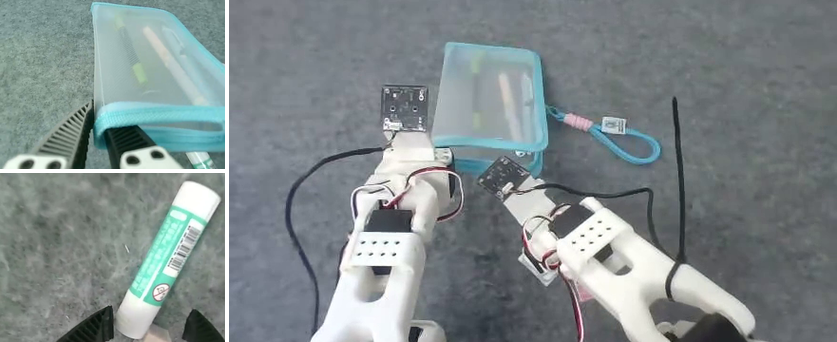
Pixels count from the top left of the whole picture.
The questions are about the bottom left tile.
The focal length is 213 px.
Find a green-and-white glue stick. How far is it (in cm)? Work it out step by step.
Position in the image: (167, 257)
Edges: (121, 333), (204, 186)
Span in pixels = √((204 − 121)² + (333 − 186)²) = 169 px
True span ≈ 8.4 cm
Depth = focal length × true span ÷ span in pixels = 213 × 8.4 ÷ 169 = 10.6 cm
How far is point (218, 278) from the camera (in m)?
0.125
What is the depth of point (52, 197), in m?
0.111
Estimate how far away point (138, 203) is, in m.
0.113
